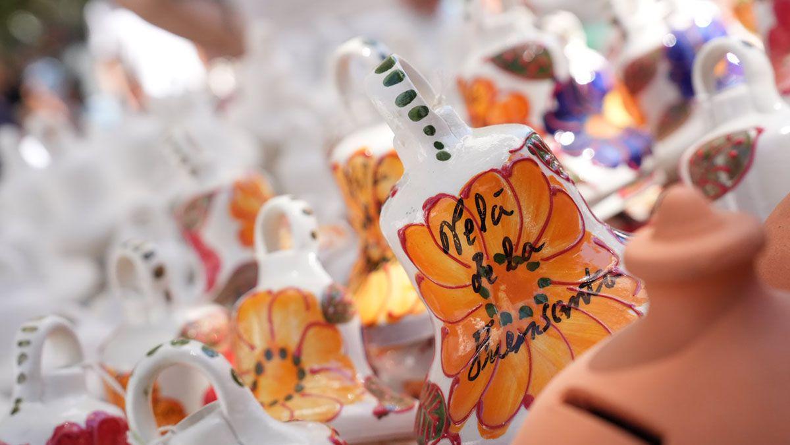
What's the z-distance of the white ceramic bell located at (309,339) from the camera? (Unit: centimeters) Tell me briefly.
51.4 cm, roughly.

